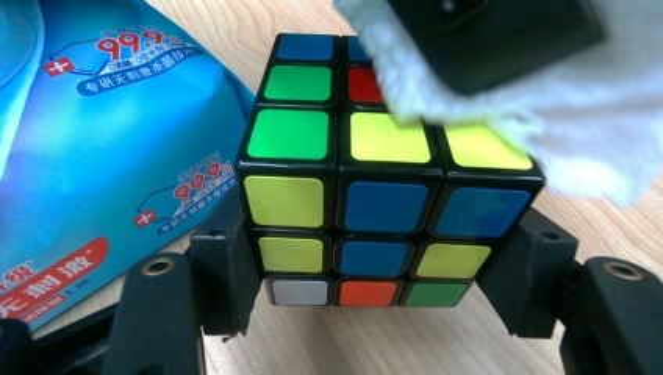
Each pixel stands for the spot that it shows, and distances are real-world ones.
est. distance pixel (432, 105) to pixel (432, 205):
2 centimetres
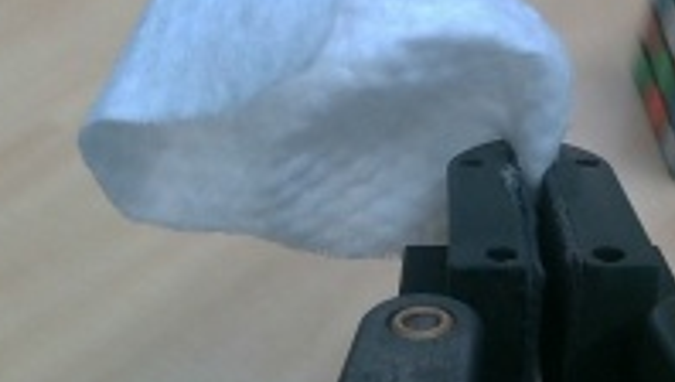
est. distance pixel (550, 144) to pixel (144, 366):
18 centimetres
